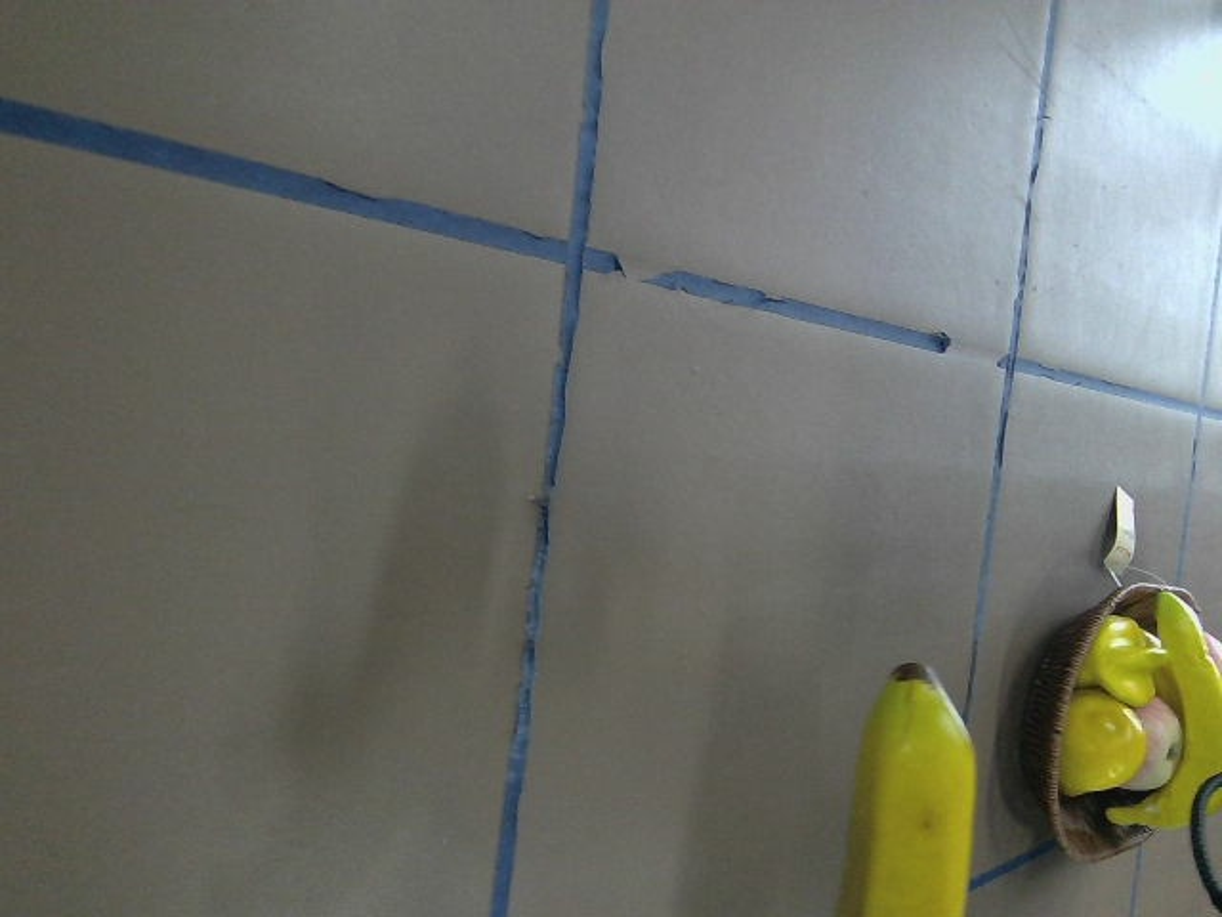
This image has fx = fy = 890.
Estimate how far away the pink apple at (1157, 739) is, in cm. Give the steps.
Real size ≈ 7.0 cm
Edge pixels: (1149, 790), (1164, 703)
Apparent size = √((1164 - 1149)² + (790 - 703)²) = 88 px
Depth = focal length · real size / apparent size = 890 · 7.0 / 88 = 70.8 cm
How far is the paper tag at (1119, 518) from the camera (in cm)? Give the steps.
Real size ≈ 7.8 cm
Edge pixels: (1119, 488), (1119, 575)
Apparent size = 575 - 488 = 87 px
Depth = focal length · real size / apparent size = 890 · 7.8 / 87 = 79.8 cm
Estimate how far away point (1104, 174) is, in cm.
70.6
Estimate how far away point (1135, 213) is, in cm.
75.0
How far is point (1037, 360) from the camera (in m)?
0.665
